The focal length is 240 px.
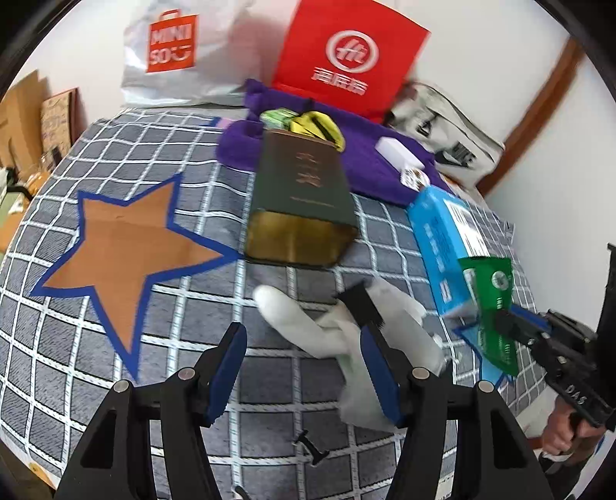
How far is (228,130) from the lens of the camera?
0.220 metres

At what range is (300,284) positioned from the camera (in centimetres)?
19.5

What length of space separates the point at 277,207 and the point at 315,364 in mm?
113

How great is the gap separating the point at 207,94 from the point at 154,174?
0.182 meters

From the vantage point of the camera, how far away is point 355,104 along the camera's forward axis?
1.170 feet

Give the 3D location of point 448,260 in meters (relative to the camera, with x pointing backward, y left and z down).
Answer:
(-0.220, -0.154, -0.007)

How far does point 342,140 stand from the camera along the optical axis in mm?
309

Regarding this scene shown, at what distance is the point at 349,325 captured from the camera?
0.540 feet

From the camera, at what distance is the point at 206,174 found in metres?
0.222

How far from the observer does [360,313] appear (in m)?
0.172

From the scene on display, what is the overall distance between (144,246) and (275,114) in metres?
0.250

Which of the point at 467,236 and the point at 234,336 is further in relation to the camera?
the point at 467,236

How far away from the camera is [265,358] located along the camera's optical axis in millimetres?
154

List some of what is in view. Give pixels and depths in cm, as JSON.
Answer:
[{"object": "blue tissue pack", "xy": [439, 231], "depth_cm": 23.6}, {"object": "white glove", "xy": [293, 319], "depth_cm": 15.9}, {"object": "dark green tin", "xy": [304, 192], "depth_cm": 16.1}]

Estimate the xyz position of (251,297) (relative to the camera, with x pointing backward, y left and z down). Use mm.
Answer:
(-176, 40, 23)

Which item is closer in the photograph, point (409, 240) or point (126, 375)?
point (126, 375)

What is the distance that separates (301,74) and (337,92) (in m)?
0.073

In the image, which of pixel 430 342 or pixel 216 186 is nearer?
pixel 430 342
